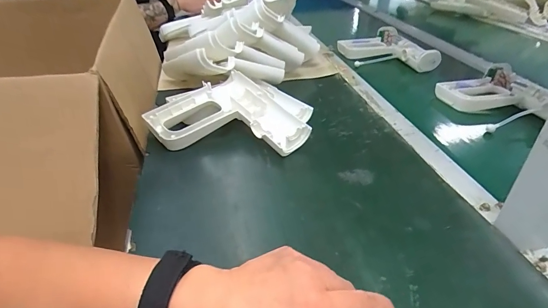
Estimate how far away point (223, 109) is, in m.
0.521
